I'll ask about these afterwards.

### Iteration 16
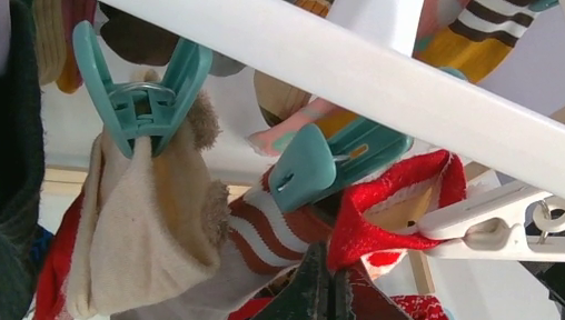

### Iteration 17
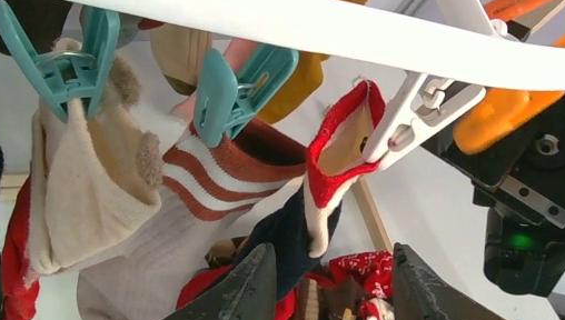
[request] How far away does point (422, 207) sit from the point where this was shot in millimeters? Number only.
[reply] 824
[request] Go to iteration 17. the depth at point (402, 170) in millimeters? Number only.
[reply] 851
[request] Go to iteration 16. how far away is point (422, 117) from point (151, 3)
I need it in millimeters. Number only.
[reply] 66
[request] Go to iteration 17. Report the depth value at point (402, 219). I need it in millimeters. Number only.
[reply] 783
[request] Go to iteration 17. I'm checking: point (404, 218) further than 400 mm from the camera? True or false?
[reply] true
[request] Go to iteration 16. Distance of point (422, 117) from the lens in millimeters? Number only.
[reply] 112
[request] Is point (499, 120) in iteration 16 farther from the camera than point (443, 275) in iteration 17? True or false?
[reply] false
